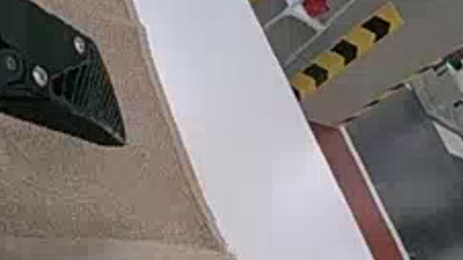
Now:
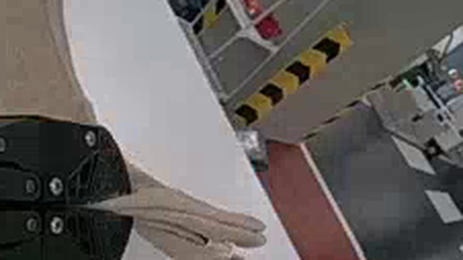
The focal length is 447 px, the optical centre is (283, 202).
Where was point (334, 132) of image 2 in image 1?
[374, 116]
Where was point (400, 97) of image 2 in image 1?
[442, 81]
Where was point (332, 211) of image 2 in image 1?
[371, 197]
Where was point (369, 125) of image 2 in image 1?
[410, 110]
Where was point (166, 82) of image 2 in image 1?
[237, 59]
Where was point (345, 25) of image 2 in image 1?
[396, 3]
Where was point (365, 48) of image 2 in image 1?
[416, 28]
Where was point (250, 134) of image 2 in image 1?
hidden
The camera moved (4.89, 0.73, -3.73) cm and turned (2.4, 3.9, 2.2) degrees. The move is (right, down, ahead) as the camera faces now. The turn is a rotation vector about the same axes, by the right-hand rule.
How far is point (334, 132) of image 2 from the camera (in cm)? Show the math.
Match in image 1: (374, 116)
Lens distortion: small
Corrected for the turn = (374, 116) rotated by (-2.4, -3.9, -2.2) degrees = (339, 133)
Shift in x = 339 - 334 = 5 px, too small to triangulate
Depth ≈ 430.4 cm
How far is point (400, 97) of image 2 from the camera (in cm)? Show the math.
Match in image 1: (442, 81)
Lens distortion: small
Corrected for the turn = (442, 81) rotated by (-2.4, -3.9, -2.2) degrees = (403, 98)
Shift in x = 403 - 400 = 3 px, too small to triangulate
Depth ≈ 719.7 cm
